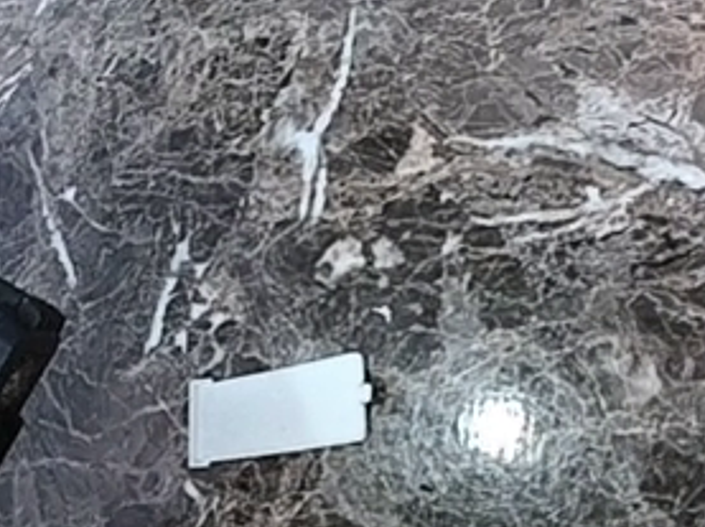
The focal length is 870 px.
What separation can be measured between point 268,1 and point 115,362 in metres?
0.136

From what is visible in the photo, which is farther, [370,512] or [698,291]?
[370,512]

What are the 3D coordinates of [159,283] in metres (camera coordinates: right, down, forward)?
(-0.064, 0.007, 0.286)

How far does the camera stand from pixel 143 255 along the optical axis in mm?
296

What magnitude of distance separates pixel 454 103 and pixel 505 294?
58mm

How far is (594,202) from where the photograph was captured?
0.203m

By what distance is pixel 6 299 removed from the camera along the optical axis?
8.34 inches

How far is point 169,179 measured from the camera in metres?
0.299

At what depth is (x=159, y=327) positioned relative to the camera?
28.1 centimetres

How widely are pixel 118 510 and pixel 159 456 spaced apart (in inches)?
1.01

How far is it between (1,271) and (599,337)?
0.259m

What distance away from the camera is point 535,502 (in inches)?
7.52

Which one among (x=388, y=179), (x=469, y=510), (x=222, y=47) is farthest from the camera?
(x=222, y=47)

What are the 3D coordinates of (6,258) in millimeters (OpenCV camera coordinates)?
(-147, -2, 351)

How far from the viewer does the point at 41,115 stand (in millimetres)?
365

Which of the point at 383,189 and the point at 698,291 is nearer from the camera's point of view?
the point at 698,291

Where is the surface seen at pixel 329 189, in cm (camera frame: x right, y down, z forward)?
(-0.7, -2.1, 25.4)

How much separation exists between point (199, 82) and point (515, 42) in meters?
0.124

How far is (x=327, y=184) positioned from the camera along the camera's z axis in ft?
0.836

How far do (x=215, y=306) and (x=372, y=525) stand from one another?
0.089 metres

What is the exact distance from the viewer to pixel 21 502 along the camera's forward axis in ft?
0.983

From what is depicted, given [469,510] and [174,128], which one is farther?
[174,128]

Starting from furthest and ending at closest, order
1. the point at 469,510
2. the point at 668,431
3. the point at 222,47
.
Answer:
the point at 222,47
the point at 469,510
the point at 668,431
